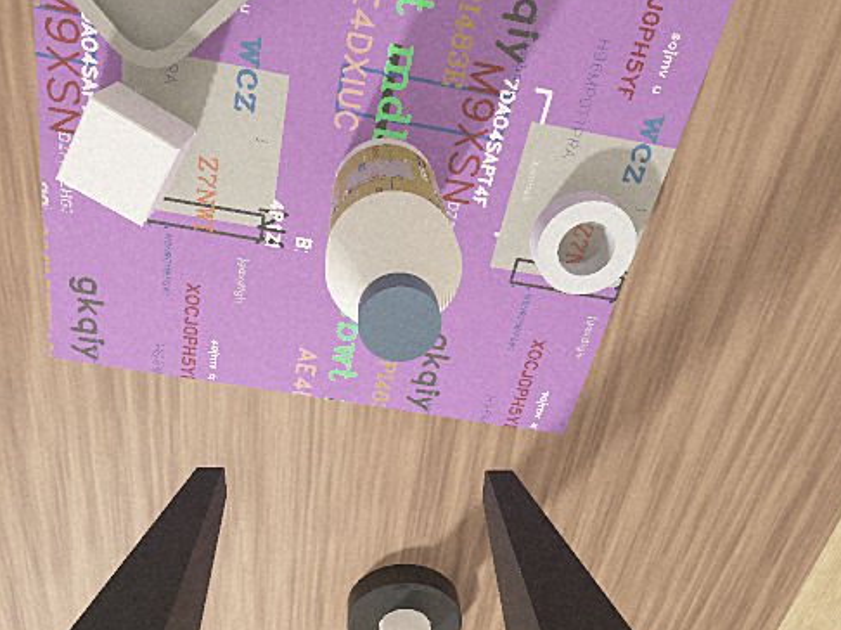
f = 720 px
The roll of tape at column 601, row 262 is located 29.2 centimeters from the end effector's fingertips.
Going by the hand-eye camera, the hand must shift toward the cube up.
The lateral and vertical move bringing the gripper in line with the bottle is 1.3 centimeters right and 1.4 centimeters up.
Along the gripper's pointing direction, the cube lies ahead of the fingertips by 21.8 centimeters.
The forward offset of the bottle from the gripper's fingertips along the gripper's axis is 12.3 centimeters.
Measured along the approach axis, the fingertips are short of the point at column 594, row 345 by 26.6 centimeters.
